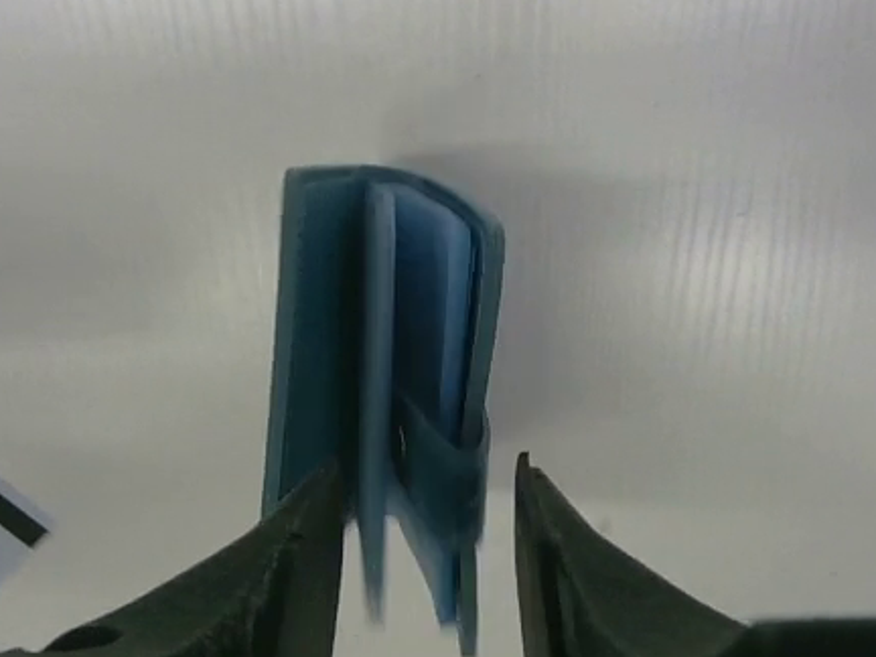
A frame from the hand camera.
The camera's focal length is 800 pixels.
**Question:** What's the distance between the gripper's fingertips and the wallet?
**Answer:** ~5.2cm

